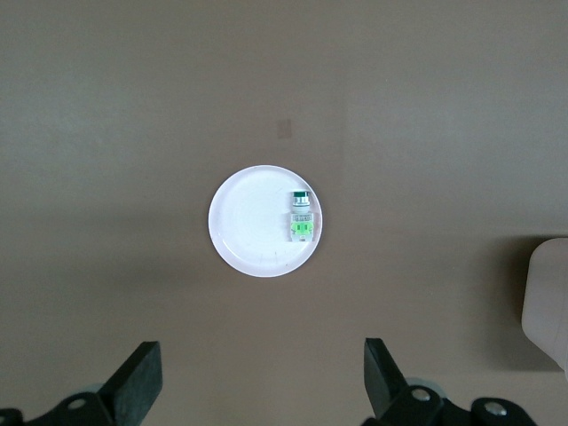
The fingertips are 42 centimetres off the table.
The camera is 57 centimetres above the table.
